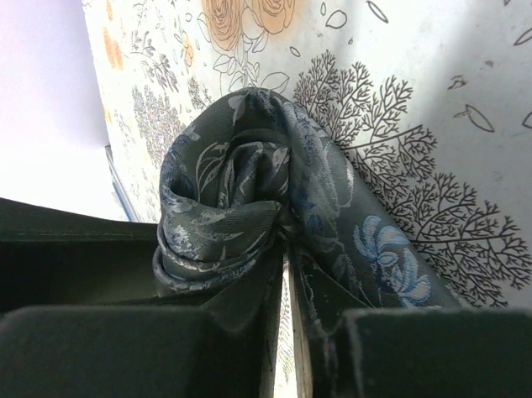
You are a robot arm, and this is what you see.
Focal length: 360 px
Prompt: Which direction, left or right, aligns the end effector with the floral cloth at column 467, row 91?
Options: right | left
Response: right

